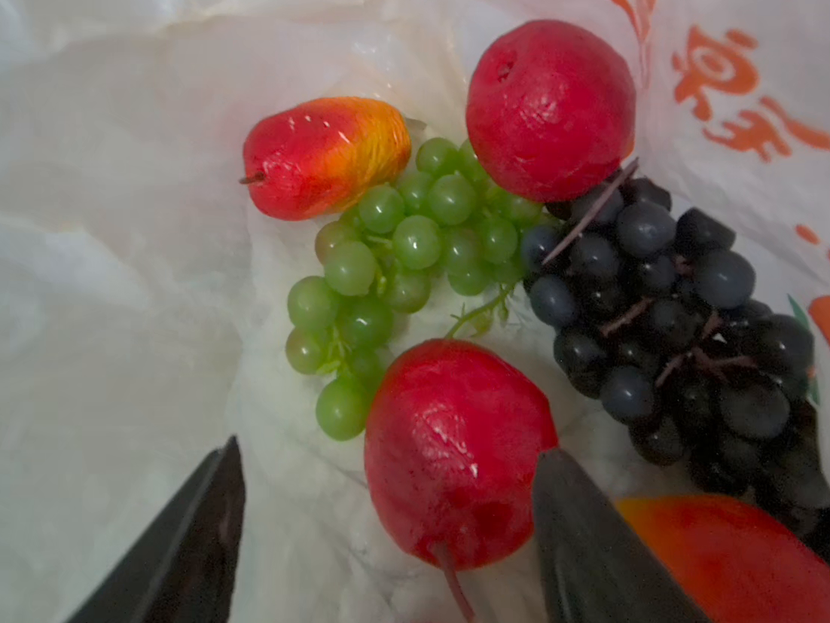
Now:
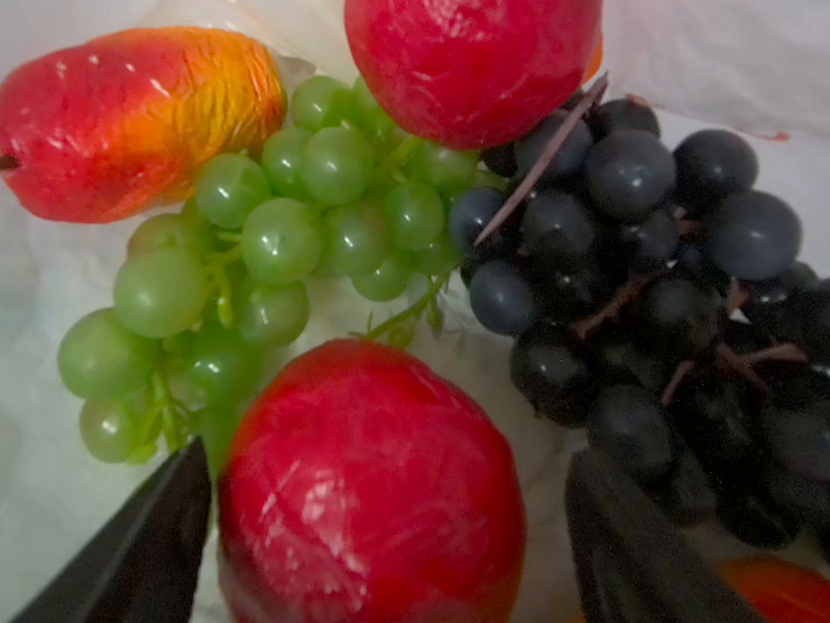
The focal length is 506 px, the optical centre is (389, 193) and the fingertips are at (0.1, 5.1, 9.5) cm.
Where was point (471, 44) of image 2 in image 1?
[551, 143]
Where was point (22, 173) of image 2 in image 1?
[265, 184]
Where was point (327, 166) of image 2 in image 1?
[447, 200]
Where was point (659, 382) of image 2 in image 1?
[654, 369]
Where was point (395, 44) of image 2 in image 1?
[503, 139]
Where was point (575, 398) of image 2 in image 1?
[595, 372]
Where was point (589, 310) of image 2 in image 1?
[611, 317]
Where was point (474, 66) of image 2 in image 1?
[551, 156]
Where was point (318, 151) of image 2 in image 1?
[441, 190]
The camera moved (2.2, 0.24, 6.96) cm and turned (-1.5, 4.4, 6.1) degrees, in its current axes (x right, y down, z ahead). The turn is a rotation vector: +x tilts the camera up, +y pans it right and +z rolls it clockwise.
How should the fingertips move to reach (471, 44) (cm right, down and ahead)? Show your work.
In image 1: (551, 143)
Lens distortion: small
Without the rotation = (551, 143) rotated by (1.5, -4.4, -6.1) degrees = (503, 116)
Parallax in y = 116 - 44 = 72 px
Pixels from centre = 116 - 193 = -77 px
Depth = (focal length * move down - pixels from centre * move ahead) / parallax = (506 * 0.24 - (-77) * 6.96) / 72 = (121.44 - (-535.92)) / 72 = 657.36 / 72 = 9.1 cm
Right of the camera: about 1.5 cm
Down from the camera: about -2.5 cm
From the fingertips = (right, down, depth) - fingertips = (1.5, -2.5, 9.1) - (0.1, 5.1, 9.5) = (1.4, -7.6, -0.4) cm
Between the fingers? no
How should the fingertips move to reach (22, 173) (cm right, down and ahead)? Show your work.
In image 1: (265, 184)
Lens distortion: small
Without the rotation = (265, 184) rotated by (1.5, -4.4, -6.1) degrees = (222, 186)
Parallax in x = 222 - 22 = 200 px
Pixels from centre = 222 - 389 = -167 px
Depth = (focal length * move right - pixels from centre * move ahead) / parallax = (506 * 2.2 - (-167) * 6.96) / 200 = (1113.2 - (-1162.32)) / 200 = 2275.52 / 200 = 11.4 cm
Right of the camera = (x - centre x) * depth / focal length = (22 - 389) * 11.4 / 506 = -8.3 cm
Down from the camera = (y - centre y) * depth / focal length = (173 - 193) * 11.4 / 506 = -0.5 cm
From the fingertips = (right, down, depth) - fingertips = (-8.3, -0.5, 11.4) - (0.1, 5.1, 9.5) = (-8.4, -5.6, 1.9) cm
Between the fingers? no
